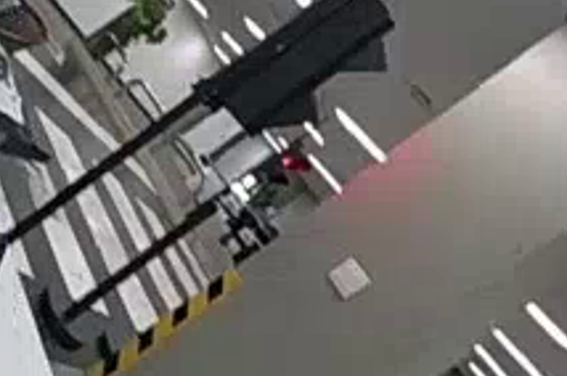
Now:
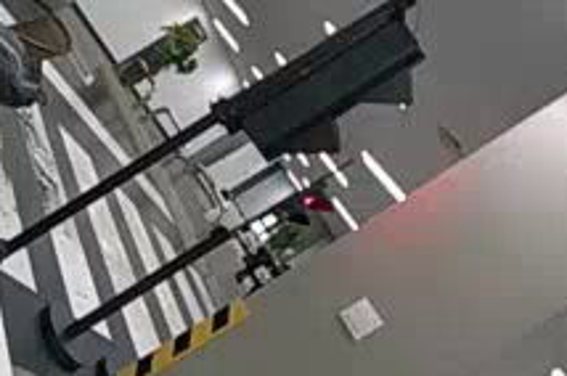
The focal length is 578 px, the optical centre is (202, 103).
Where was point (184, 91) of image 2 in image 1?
[155, 60]
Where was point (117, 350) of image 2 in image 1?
[116, 326]
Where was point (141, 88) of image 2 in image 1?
[112, 61]
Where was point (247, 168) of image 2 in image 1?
[224, 132]
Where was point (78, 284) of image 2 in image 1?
[72, 267]
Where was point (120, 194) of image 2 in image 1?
[106, 176]
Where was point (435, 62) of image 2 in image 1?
[404, 26]
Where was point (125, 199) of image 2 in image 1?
[110, 178]
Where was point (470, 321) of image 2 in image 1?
[450, 272]
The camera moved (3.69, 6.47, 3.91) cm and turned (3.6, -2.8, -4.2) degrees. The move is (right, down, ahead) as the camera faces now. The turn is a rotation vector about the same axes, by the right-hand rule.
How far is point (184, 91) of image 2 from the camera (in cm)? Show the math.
Same point in image 1: (155, 60)
Lens distortion: small
With the camera's turn undone = (155, 60) rotated by (-3.6, 2.8, 4.2) degrees = (185, 94)
Parallax in y = 94 - 91 = 3 px, too small to triangulate
Estimated depth ≈ 848.8 cm
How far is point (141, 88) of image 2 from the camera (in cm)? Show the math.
Same point in image 1: (112, 61)
Lens distortion: small
With the camera's turn undone = (112, 61) rotated by (-3.6, 2.8, 4.2) degrees = (143, 92)
Parallax in y = 92 - 88 = 4 px, too small to triangulate
Estimated depth ≈ 845.4 cm
